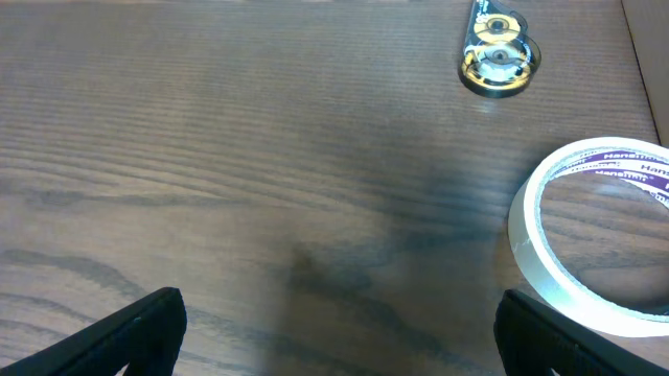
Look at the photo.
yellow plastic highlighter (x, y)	Not in the image.
